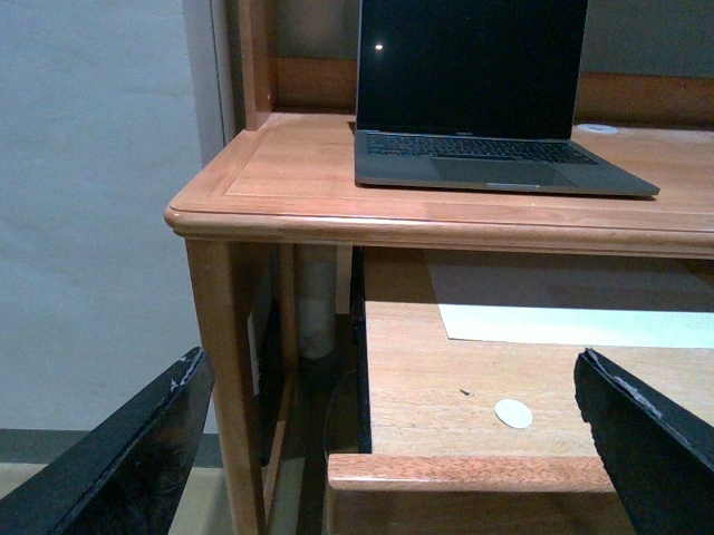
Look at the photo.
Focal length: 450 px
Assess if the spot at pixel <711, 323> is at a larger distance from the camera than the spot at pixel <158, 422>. yes
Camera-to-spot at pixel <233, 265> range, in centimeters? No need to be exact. 40cm
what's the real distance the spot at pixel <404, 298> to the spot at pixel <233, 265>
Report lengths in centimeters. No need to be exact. 16cm
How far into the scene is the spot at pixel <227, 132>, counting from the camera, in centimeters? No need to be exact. 65cm
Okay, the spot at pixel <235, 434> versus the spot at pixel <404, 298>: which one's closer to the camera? the spot at pixel <404, 298>
